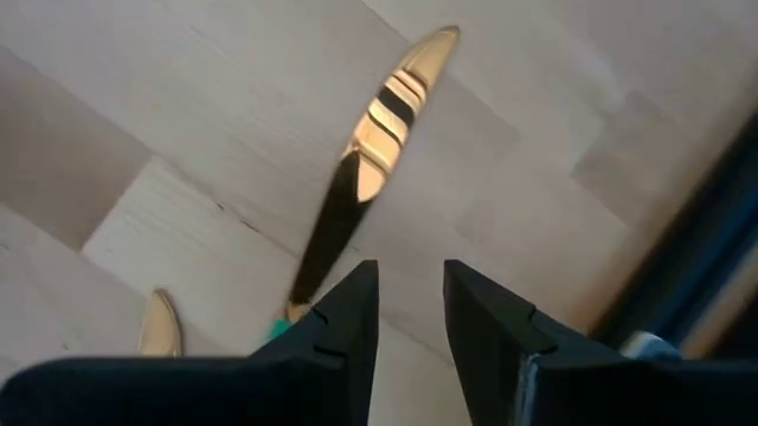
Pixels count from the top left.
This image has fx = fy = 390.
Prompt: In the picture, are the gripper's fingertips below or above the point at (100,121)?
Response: Below.

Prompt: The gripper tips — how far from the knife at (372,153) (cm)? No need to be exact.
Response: 6 cm.

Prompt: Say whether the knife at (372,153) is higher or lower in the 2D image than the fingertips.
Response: Higher.

